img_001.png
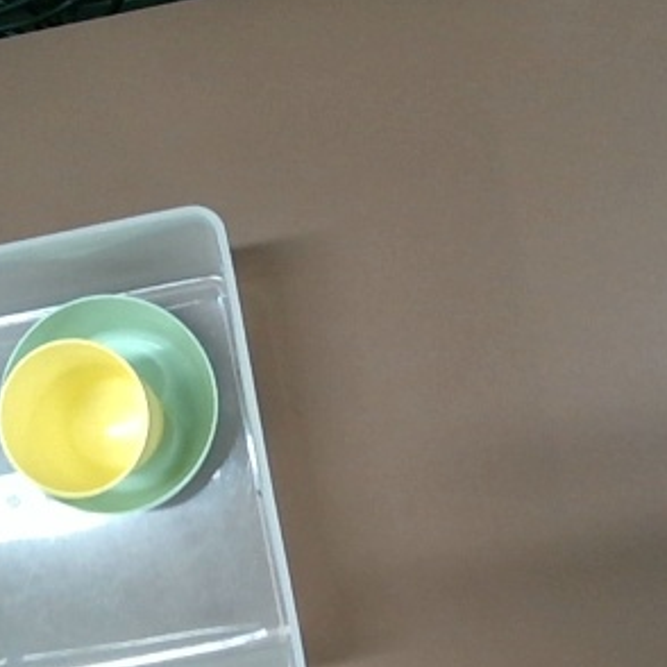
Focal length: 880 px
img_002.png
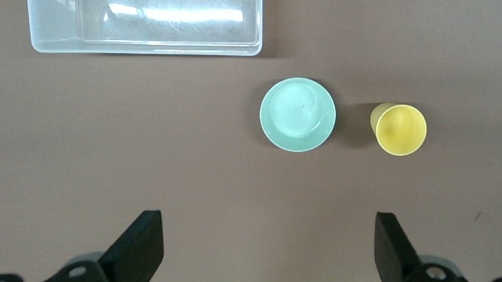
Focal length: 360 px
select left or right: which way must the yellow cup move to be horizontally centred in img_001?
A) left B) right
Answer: B
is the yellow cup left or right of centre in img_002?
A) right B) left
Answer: A
